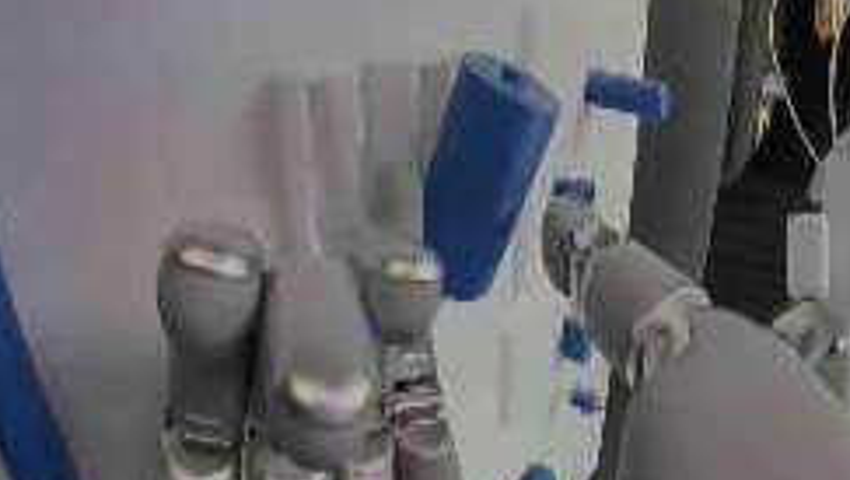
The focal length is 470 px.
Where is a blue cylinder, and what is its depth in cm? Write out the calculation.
Pixel: (494, 127)
Endpoints: (431, 164), (524, 193)
Size in the image = sqrt((524 - 431)^2 + (193 - 164)^2) = 97 px
Real size: about 2.9 cm
Distance from the camera = focal length * real size / size in the image = 470 * 2.9 / 97 = 14.1 cm
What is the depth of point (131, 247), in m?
0.10
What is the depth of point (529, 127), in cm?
13.2
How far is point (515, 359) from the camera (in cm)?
25.9
